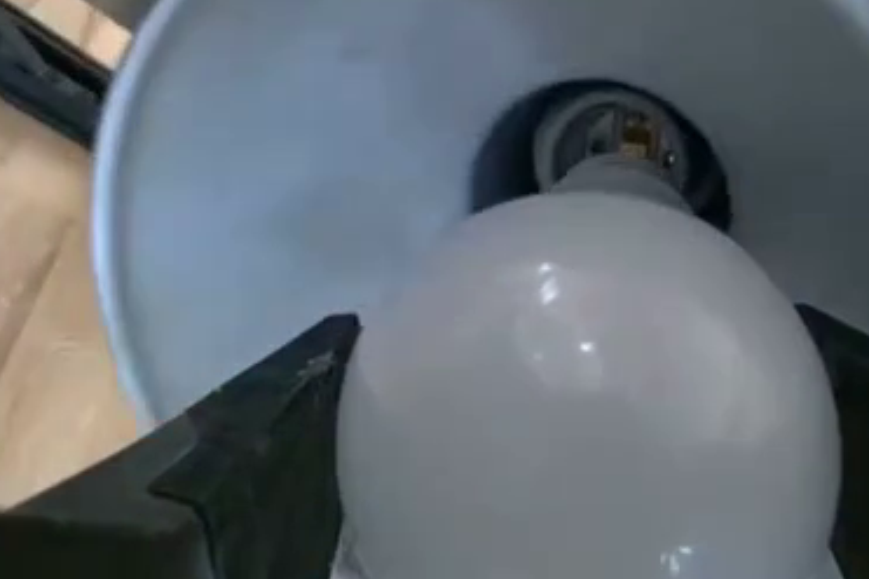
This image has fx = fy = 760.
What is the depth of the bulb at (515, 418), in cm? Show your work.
Physical size ≈ 5.5 cm
Edge pixels: (340, 418), (832, 418)
Apparent size = 832 - 340 = 492 px
Depth = focal length * physical size / apparent size = 760 * 5.5 / 492 = 8.5 cm
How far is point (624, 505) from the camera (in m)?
0.077
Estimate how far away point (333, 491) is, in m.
0.090
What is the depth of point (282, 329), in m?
0.155
